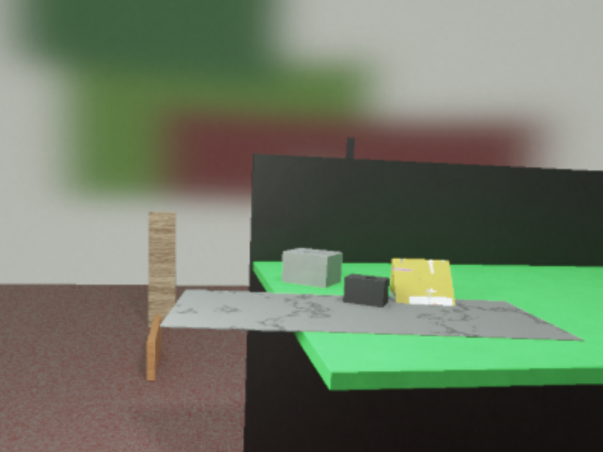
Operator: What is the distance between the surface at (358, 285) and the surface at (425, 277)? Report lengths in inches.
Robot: 6.5 inches
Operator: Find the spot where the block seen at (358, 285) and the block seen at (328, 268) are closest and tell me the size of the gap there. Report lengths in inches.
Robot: 4.3 inches
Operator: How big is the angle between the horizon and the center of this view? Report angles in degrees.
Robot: 5°
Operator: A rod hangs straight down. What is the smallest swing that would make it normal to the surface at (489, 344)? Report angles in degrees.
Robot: 1°
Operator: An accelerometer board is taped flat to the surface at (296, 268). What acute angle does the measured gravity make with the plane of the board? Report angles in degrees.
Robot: 0°
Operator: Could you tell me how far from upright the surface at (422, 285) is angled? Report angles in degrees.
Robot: 38°
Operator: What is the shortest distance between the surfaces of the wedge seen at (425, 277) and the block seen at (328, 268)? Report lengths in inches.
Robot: 5.8 inches
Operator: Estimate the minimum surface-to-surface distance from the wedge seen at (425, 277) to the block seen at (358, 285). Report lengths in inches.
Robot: 0.7 inches
